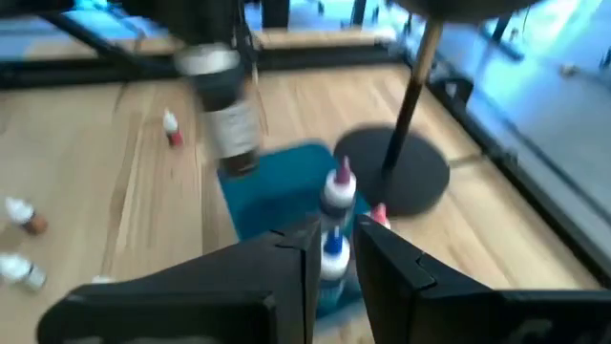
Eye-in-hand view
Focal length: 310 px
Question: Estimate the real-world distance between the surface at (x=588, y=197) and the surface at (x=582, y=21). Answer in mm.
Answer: 2799 millimeters

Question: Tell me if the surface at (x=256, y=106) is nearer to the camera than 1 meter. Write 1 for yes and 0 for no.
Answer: 1

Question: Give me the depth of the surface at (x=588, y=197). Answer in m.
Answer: 1.590 meters

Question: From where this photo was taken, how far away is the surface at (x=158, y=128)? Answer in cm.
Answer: 45.3 centimeters

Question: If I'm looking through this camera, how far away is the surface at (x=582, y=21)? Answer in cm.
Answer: 324.8 centimeters

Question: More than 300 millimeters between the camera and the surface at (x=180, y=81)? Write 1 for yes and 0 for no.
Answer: 1

